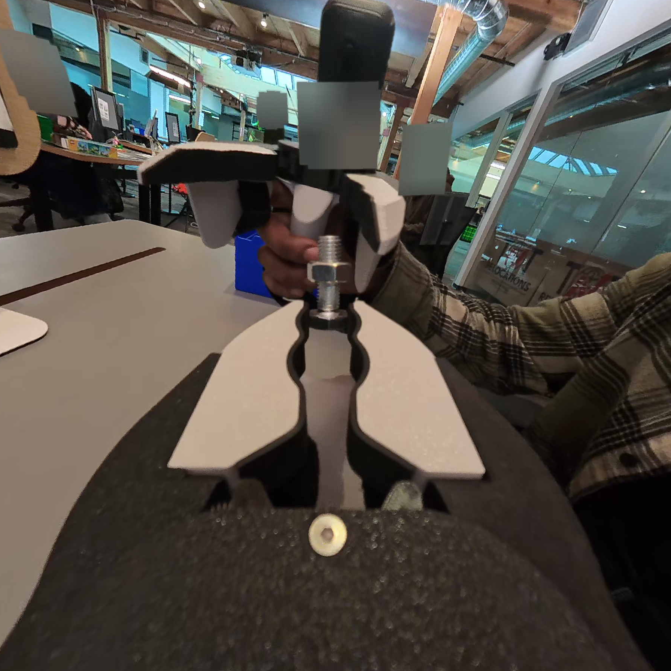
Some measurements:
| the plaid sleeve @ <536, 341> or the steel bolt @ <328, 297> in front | steel bolt |
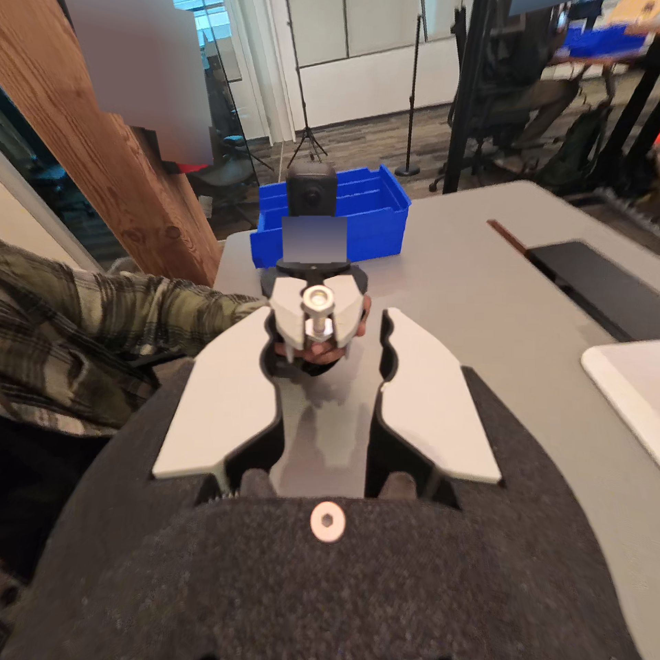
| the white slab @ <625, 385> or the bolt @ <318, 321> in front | bolt |
